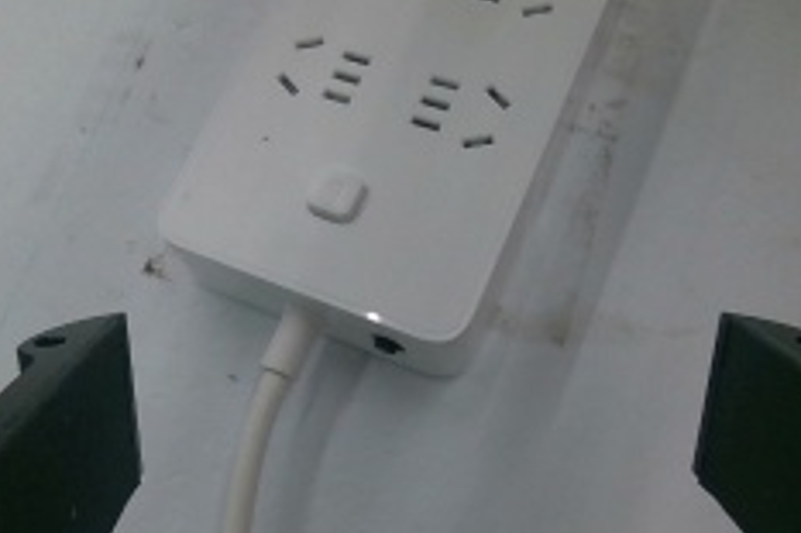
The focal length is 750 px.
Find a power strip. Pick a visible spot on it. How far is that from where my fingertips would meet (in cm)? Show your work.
Where the fingertips would meet: at (414, 396), depth ≈ 11.4 cm
Power strip: at (397, 125), depth ≈ 19.1 cm
Ahead = object depth − fingertip depth = 19.1 − 11.4 = 7.7 cm
Right of the fingertips ≈ 0.2 cm
Down from the fingertips ≈ -6.4 cm
Distance = √(ahead² + right² + down²) = √(7.7² + 0.2² + (-6.4)²) = 10.0 cm
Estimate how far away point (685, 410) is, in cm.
18.8
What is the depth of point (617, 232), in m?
0.205
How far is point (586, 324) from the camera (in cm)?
19.8
